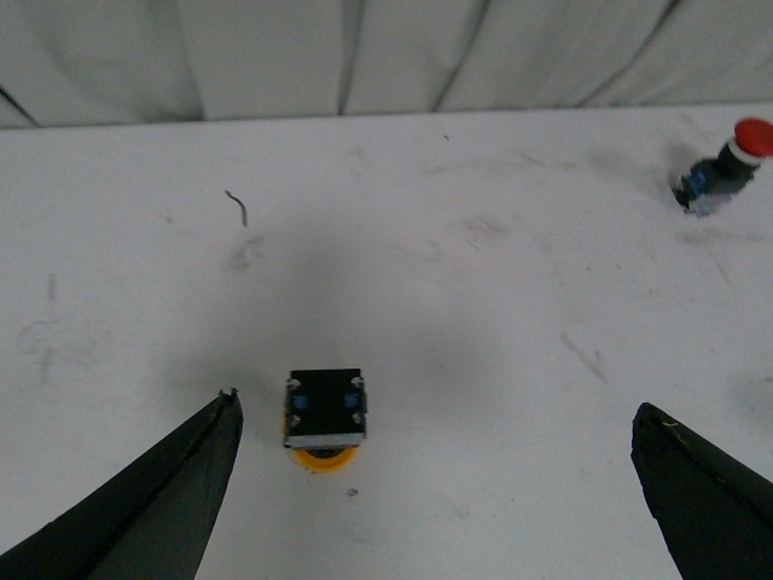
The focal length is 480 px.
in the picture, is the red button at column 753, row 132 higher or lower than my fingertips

Higher

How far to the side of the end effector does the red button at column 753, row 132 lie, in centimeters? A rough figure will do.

Right by 26 centimeters

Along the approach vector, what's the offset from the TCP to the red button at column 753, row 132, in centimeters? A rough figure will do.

About 28 centimeters

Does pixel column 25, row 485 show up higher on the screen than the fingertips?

No

